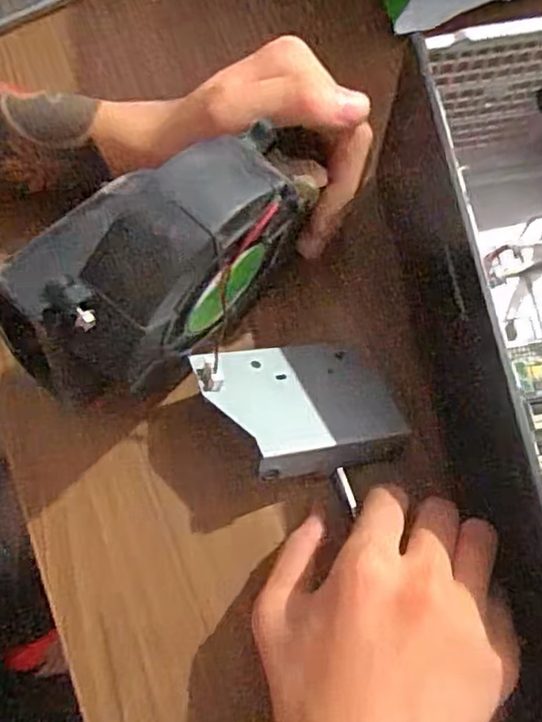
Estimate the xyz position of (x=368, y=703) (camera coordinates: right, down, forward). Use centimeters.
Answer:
(3.4, 12.0, 21.2)

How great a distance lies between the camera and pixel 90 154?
1.058 ft

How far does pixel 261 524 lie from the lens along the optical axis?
0.309 meters

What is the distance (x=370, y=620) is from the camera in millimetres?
220

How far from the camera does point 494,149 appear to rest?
36.0 cm

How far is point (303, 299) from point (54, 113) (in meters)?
0.152

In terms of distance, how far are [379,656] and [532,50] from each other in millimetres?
273

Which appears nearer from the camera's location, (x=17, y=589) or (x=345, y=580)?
(x=345, y=580)

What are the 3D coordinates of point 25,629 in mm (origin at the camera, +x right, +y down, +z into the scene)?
(-195, 215, 495)

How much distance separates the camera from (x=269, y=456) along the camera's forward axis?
10.92 inches

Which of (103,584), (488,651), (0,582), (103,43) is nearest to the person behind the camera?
(488,651)

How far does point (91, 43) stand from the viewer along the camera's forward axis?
0.434 metres

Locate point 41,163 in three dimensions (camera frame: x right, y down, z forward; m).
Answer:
(-0.117, -0.100, 0.333)

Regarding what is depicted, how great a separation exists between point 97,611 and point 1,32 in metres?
0.358

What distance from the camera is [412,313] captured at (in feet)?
1.108

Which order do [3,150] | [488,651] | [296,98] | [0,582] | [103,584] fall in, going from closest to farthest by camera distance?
[488,651], [296,98], [103,584], [3,150], [0,582]

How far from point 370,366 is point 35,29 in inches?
12.12

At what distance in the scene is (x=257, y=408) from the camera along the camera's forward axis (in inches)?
11.55

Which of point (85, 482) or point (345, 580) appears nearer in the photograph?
point (345, 580)

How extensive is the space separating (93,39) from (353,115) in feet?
0.813

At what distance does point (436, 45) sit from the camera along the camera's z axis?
0.280 meters

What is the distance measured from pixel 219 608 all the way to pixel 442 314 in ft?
0.619

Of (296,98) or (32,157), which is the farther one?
(32,157)
